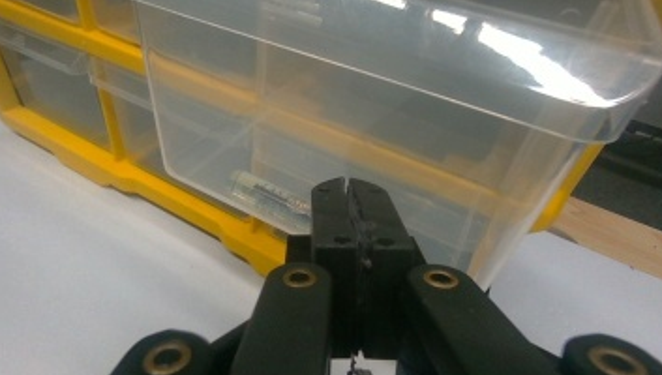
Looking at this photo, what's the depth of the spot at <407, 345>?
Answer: 7.6 centimetres
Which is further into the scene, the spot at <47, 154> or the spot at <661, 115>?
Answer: the spot at <661, 115>
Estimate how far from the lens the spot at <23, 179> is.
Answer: 29.4 centimetres
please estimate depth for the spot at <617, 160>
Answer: 159.1 centimetres
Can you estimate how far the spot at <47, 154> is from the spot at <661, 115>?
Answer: 177.2 centimetres
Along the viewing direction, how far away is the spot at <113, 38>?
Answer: 22.5 centimetres
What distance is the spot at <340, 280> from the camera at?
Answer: 8.1 centimetres
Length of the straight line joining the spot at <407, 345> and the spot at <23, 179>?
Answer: 33.2 centimetres
